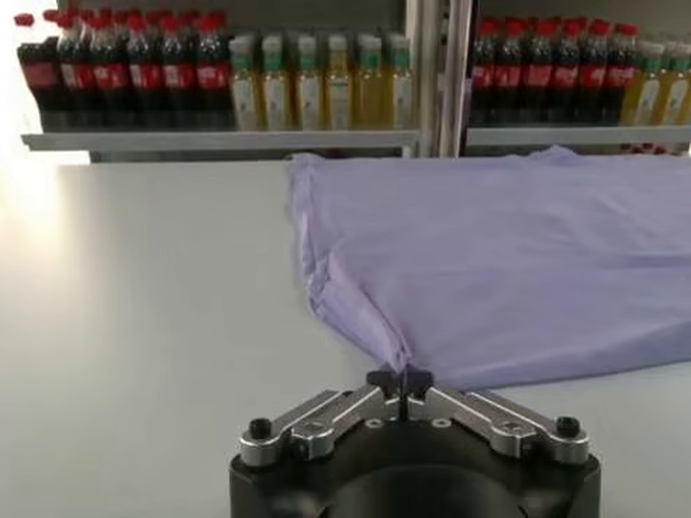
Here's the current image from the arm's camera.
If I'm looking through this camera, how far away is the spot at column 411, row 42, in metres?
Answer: 1.060 m.
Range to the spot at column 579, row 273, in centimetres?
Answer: 33.2 cm.
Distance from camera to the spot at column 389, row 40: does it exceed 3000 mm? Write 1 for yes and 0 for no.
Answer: 0
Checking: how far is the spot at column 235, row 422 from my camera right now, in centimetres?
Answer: 21.6 cm.
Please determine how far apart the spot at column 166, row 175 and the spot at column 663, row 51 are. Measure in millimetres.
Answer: 1189 mm.
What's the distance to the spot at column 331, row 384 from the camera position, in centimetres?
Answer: 23.6 cm.
